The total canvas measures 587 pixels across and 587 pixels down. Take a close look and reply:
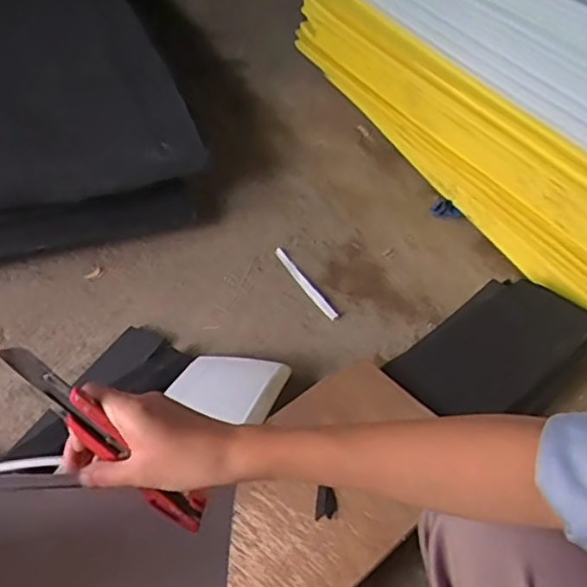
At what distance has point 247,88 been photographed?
160.3cm

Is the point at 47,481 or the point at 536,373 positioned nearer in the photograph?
the point at 47,481

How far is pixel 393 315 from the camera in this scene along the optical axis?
40.32 inches

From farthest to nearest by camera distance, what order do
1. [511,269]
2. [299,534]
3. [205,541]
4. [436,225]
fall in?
[436,225] > [511,269] > [299,534] > [205,541]

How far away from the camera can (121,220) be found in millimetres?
1175

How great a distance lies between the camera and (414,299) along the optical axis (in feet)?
3.47

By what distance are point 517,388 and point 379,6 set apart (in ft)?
3.22

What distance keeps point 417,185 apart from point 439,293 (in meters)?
0.35

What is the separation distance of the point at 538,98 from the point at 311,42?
2.314ft

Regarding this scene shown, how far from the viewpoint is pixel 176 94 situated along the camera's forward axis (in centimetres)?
126.3

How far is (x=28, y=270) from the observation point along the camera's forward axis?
1.10 meters

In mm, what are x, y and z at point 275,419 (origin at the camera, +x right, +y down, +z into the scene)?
(-25, 171, 822)

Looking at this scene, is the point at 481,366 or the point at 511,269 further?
the point at 511,269

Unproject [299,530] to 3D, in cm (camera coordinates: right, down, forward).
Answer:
(0.7, 27.5, 70.3)

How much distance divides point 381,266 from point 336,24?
0.68 m

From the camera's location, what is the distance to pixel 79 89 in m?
1.18

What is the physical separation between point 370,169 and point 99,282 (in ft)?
2.10

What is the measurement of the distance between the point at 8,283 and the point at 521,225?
92.4 cm

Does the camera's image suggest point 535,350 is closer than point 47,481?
No

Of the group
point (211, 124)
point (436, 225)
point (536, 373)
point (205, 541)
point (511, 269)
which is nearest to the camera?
point (205, 541)

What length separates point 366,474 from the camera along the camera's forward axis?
379 mm

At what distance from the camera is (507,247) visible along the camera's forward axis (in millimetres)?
1125

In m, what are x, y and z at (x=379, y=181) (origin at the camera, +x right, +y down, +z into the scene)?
(0.192, -0.247, 1.327)
